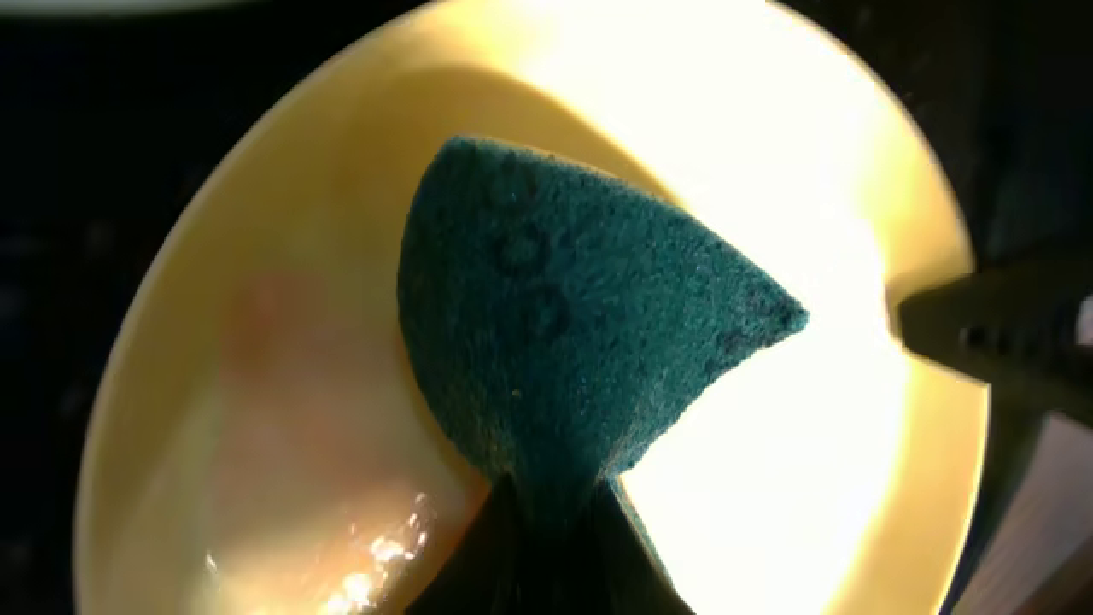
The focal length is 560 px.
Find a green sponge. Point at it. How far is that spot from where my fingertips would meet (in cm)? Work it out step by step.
Where the fingertips would meet: at (544, 505), depth ≈ 9.5 cm
Green sponge: at (583, 306), depth ≈ 8.4 cm
Ahead = object depth − fingertip depth = 8.4 − 9.5 = -1.1 cm
Right of the fingertips ≈ 0.6 cm
Down from the fingertips ≈ -3.4 cm
Distance = √(ahead² + right² + down²) = √((-1.1)² + 0.6² + (-3.4)²) = 3.6 cm
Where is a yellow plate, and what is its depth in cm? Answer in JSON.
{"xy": [803, 489], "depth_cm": 14.9}
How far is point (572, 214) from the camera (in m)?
0.085
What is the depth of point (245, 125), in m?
0.090
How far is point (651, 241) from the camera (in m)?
0.087
